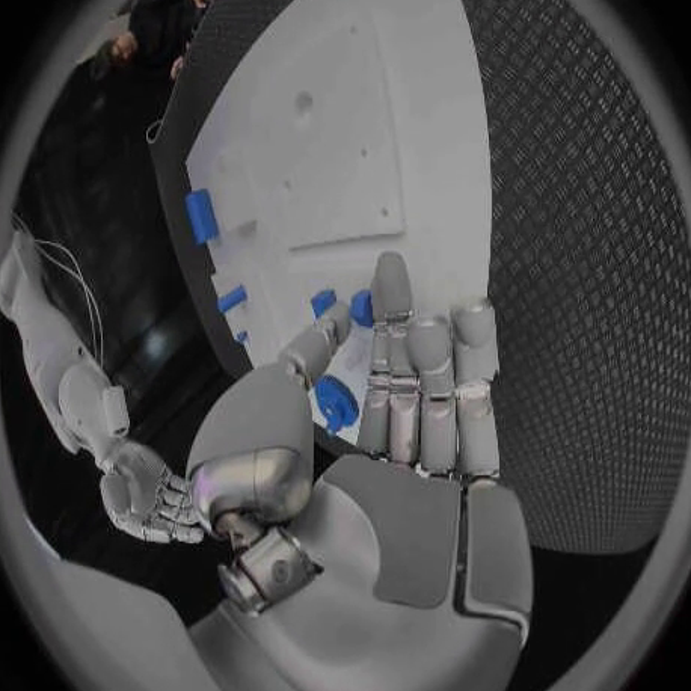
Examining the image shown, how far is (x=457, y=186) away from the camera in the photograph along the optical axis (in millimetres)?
85

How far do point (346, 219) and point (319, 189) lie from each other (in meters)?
0.027

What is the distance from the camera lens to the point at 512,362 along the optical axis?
0.360 feet

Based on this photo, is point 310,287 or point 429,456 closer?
point 429,456

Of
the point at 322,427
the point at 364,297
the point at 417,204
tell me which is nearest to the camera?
the point at 417,204

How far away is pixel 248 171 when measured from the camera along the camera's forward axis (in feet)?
0.511

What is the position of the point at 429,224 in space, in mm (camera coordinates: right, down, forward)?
(48, -56, 103)

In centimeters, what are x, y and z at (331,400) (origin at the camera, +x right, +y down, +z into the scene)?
(-1.5, 4.7, 21.5)

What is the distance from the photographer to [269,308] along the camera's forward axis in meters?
0.231

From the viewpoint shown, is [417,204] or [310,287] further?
[310,287]

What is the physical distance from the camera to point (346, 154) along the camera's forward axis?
0.332 feet

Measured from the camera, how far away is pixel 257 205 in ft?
0.558

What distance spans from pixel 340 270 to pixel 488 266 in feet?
0.335

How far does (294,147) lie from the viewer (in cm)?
11.7

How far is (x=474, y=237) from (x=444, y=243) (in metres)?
0.018

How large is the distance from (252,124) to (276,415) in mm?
195

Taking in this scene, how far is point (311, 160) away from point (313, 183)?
1.3 centimetres

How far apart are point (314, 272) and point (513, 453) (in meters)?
0.220

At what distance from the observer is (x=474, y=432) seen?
0.076 metres

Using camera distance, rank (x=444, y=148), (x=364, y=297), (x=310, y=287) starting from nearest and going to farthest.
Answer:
(x=444, y=148) < (x=364, y=297) < (x=310, y=287)

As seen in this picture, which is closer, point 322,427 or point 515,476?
point 515,476

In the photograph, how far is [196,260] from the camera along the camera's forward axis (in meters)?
0.350

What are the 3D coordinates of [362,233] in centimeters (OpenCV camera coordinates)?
(1.1, -5.7, 12.1)
